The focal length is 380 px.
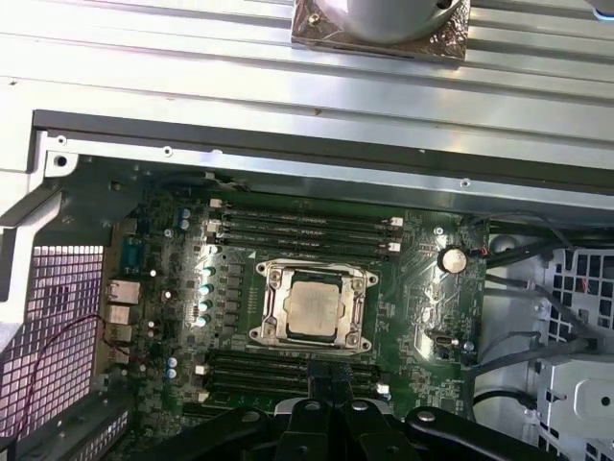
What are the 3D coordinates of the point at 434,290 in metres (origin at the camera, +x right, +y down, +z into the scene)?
(0.110, 0.048, 0.329)

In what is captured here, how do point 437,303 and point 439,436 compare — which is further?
point 437,303

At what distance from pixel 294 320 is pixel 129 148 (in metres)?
0.20

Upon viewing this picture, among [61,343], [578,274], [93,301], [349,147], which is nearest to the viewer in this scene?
[349,147]

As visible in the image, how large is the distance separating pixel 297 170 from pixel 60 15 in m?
0.14

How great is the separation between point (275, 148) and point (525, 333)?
299 millimetres

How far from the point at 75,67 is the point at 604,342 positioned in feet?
1.23

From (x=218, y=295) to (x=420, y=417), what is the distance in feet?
0.81

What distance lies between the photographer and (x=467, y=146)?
0.604ft

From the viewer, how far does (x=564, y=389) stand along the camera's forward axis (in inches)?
9.62

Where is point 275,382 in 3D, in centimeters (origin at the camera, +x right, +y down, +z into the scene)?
(-2.7, 12.6, 32.4)

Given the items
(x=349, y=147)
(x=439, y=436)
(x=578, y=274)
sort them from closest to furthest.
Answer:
1. (x=439, y=436)
2. (x=349, y=147)
3. (x=578, y=274)

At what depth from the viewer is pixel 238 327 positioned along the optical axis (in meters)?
0.33

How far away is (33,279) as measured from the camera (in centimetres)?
21.5

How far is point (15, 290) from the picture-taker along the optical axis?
7.44 inches

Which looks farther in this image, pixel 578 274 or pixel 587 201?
pixel 578 274

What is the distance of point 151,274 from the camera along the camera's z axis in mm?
315

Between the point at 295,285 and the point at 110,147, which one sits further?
the point at 295,285

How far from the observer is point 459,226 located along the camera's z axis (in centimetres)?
33.0

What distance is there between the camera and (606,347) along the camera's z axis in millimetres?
269

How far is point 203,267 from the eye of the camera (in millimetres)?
322

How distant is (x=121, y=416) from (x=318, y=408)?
26.1cm

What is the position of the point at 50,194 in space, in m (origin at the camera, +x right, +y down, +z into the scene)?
(-0.131, -0.021, 0.191)
